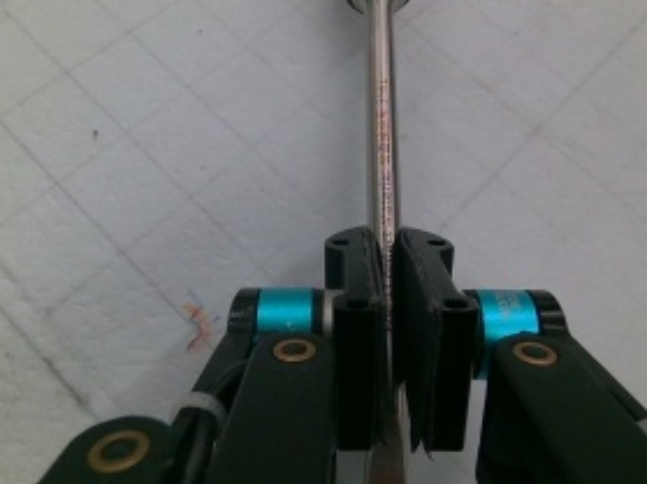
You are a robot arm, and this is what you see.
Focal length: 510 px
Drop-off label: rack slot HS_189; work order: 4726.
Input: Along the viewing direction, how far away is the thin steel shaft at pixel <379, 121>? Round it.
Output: about 0.11 m
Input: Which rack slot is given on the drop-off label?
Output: The rack slot on the label is HS_189.
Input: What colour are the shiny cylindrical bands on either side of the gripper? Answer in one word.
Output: Turquoise
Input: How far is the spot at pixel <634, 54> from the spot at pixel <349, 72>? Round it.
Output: about 0.09 m
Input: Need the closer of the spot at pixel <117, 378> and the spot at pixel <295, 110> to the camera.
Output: the spot at pixel <117, 378>
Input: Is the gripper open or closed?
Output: The gripper is closed on a thin metal shaft.
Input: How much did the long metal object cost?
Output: The photo can't tell us what the metal object cost.
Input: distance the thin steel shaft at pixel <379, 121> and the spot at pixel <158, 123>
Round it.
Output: about 0.06 m
